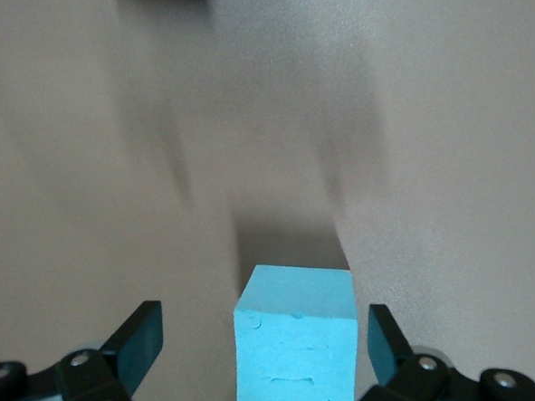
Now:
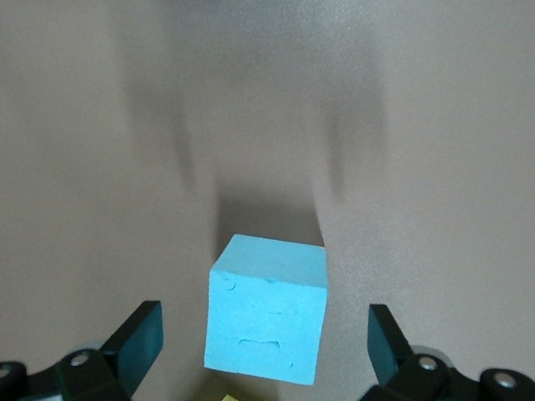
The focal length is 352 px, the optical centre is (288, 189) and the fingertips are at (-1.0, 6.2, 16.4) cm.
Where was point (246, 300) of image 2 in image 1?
[274, 338]
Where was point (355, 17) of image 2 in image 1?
[356, 32]
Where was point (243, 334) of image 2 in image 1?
[274, 373]
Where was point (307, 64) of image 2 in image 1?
[312, 86]
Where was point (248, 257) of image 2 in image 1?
[272, 290]
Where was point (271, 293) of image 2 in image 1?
[299, 329]
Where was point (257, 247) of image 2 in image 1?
[281, 278]
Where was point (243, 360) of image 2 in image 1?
[276, 400]
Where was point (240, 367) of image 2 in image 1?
out of view
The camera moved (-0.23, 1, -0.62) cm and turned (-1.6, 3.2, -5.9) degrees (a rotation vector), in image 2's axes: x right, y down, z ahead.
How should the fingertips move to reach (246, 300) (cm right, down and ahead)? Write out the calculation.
Match in image 1: (274, 338)
Lens distortion: small
Without the rotation = (274, 338) rotated by (1.6, -3.2, 5.9) degrees = (240, 324)
Disparity in y = 324 - 300 = 24 px
Pixels from centre = 324 - 189 = 135 px
Depth = (focal length * move down - pixels from centre * move ahead) / disparity = (352 * 1 - 135 * (-0.62)) / 24 = (352 - (-83.7)) / 24 = 435.7 / 24 = 18.2 cm
Right of the camera = (x - centre x) * depth / focal length = (246 - 288) * 18.2 / 352 = -2.2 cm
Down from the camera = (y - centre y) * depth / focal length = (300 - 189) * 18.2 / 352 = 5.7 cm
From the fingertips = (right, down, depth) - fingertips = (-2.2, 5.7, 18.2) - (-1.0, 6.2, 16.4) = (-1.2, -0.5, 1.8) cm
Would the fingertips close on that exact spot? no
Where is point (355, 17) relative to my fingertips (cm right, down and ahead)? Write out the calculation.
Match in image 1: (356, 32)
Lens distortion: small
Without the rotation = (356, 32) rotated by (1.6, -3.2, 5.9) degrees = (353, 29)
Disparity in y = 29 - 17 = 12 px
Pixels from centre = 29 - 189 = -160 px
Depth = (focal length * move down - pixels from centre * move ahead) / disparity = (352 * 1 - (-160) * (-0.62)) / 12 = (352 - 99.2) / 12 = 252.8 / 12 = 21.1 cm
Right of the camera = (x - centre x) * depth / focal length = (355 - 288) * 21.1 / 352 = 4.0 cm
Down from the camera = (y - centre y) * depth / focal length = (17 - 189) * 21.1 / 352 = -10.3 cm
From the fingertips = (right, down, depth) - fingertips = (4.0, -10.3, 21.1) - (-1.0, 6.2, 16.4) = (5.0, -16.5, 4.7) cm
Would the fingertips close on that exact spot? no
